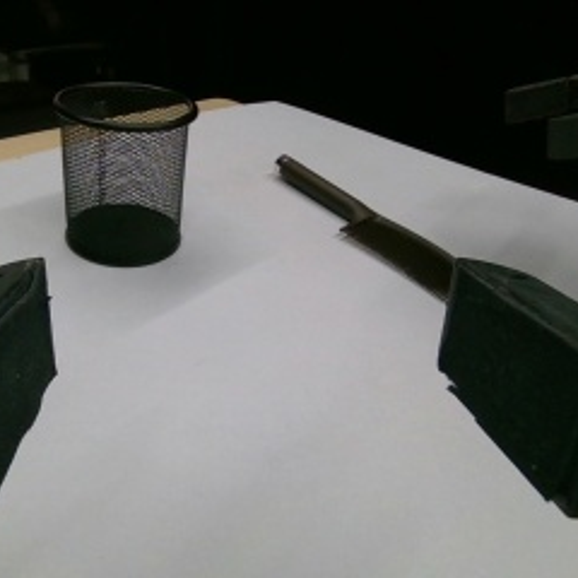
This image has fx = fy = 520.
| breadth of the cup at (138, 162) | 7.7 centimetres. |
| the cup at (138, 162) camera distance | 31.4 centimetres. |
